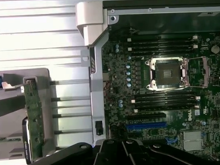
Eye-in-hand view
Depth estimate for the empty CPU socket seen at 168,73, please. Close to 36.1 cm.
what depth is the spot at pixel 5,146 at 36.6 cm from the camera.
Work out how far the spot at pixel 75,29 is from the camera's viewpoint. Roughly 37.0 cm from the viewpoint.
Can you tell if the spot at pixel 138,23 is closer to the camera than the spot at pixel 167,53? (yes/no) Yes
